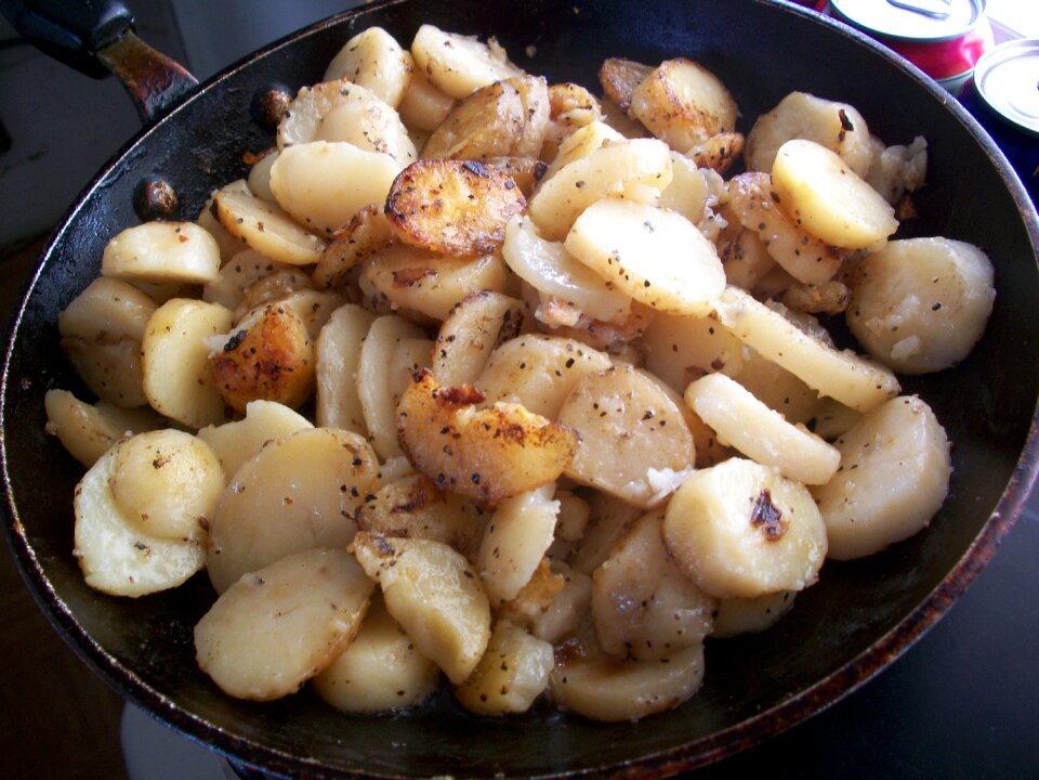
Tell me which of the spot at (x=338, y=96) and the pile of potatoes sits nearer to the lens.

the pile of potatoes

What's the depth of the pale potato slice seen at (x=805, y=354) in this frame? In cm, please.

39.2 cm

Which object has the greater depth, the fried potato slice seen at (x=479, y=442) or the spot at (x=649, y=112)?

the spot at (x=649, y=112)

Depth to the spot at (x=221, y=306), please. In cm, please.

45.2 cm

